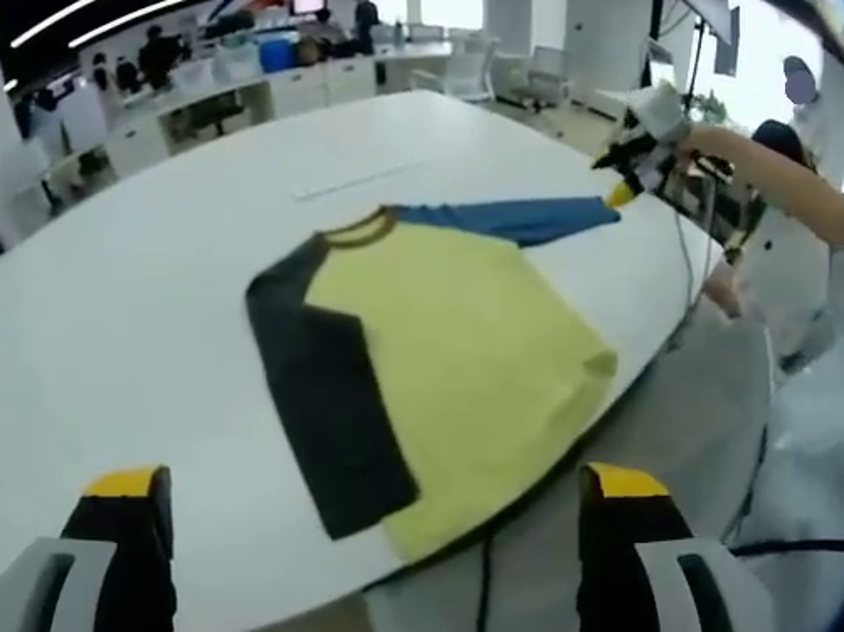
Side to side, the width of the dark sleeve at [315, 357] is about 105 mm.
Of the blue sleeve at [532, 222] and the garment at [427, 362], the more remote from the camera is the blue sleeve.
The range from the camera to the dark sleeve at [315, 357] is 371 mm.
